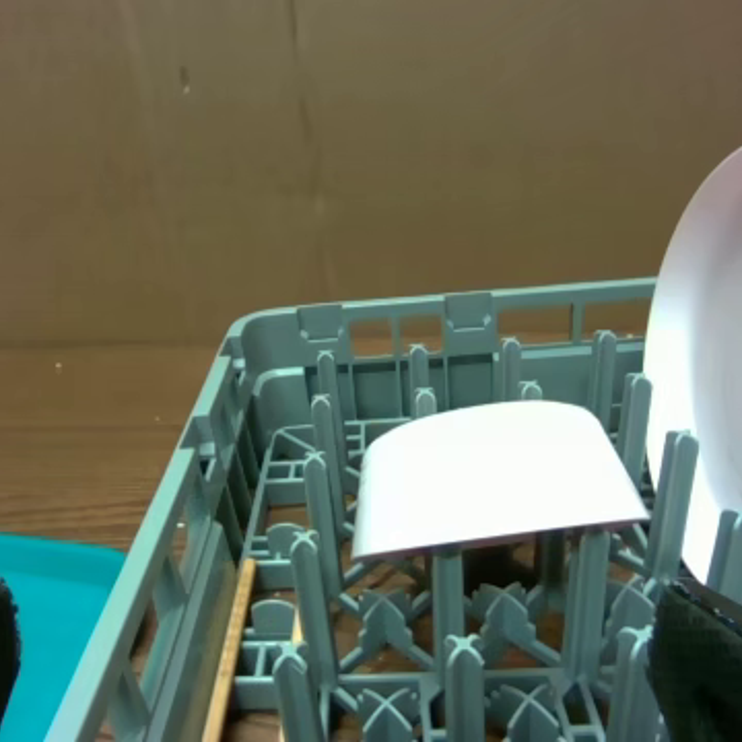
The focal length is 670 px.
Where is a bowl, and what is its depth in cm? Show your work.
Pixel: (491, 475)
Edge pixels: (360, 490), (620, 458)
Apparent size = √((620 - 360)² + (490 - 458)²) = 262 px
True size ≈ 9.9 cm
Distance from the camera = focal length × true size / apparent size = 670 × 9.9 / 262 = 25.3 cm
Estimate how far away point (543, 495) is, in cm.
22.9
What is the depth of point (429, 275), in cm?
60.3
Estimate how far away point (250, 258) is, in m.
0.627
